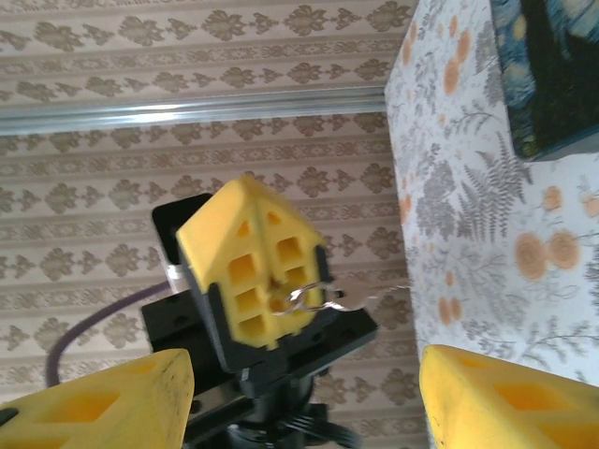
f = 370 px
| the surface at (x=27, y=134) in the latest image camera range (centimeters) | 81 |
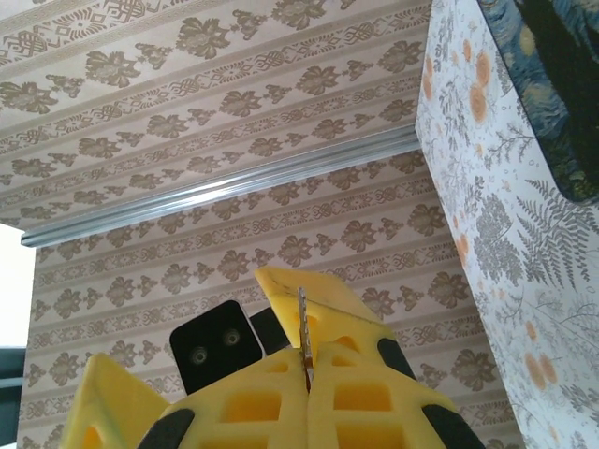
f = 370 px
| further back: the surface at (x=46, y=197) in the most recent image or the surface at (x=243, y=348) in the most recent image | surface at (x=46, y=197) in the most recent image |
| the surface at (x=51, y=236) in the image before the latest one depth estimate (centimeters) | 77 |
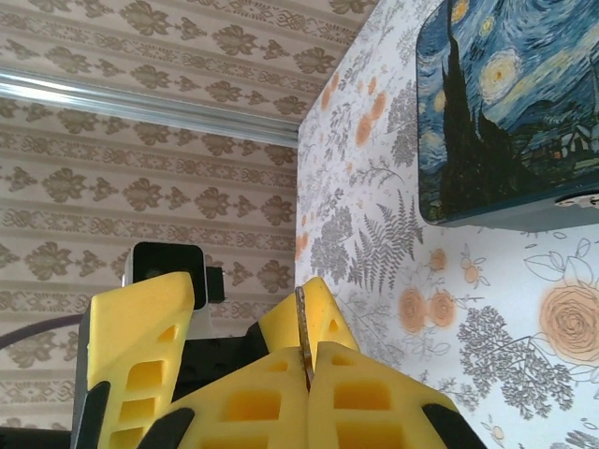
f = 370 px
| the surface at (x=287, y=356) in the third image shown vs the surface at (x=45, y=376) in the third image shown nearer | surface at (x=287, y=356) in the third image shown |
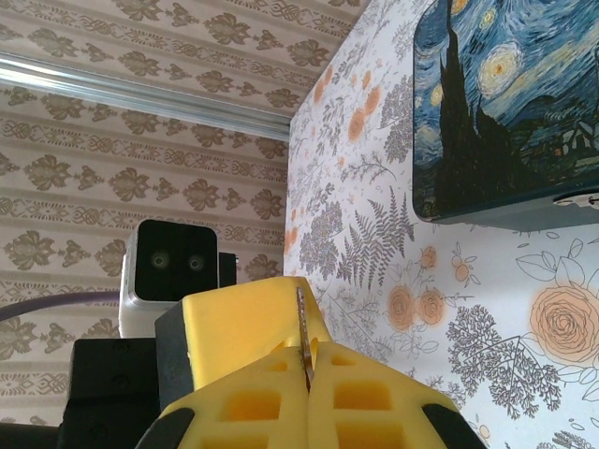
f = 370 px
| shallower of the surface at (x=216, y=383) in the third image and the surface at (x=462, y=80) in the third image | surface at (x=216, y=383) in the third image |
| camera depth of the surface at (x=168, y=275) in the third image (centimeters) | 12 |
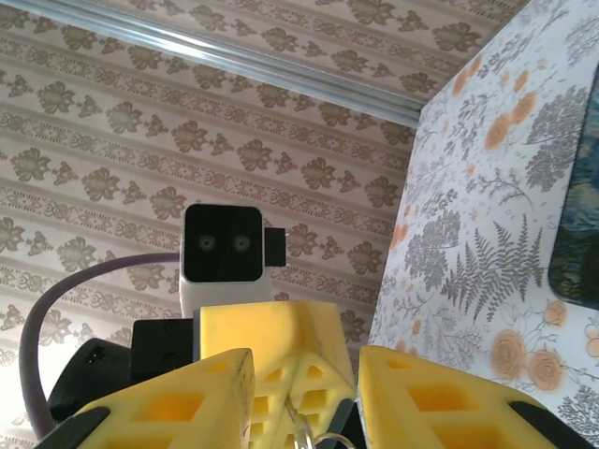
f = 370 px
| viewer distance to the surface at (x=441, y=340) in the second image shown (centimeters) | 65 |
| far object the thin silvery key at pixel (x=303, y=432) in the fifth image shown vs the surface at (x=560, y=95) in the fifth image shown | surface at (x=560, y=95) in the fifth image shown |
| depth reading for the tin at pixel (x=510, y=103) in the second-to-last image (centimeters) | 15 |
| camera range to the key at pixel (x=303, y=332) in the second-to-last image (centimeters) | 9 |
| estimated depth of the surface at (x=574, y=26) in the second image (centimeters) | 12 |
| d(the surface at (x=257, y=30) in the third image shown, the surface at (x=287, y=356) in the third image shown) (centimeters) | 59 |
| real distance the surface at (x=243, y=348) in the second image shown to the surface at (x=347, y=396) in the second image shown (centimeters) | 12 |
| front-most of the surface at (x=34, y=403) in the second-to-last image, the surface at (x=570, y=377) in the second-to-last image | surface at (x=570, y=377) in the second-to-last image |
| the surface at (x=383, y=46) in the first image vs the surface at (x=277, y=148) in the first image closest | surface at (x=383, y=46) in the first image |
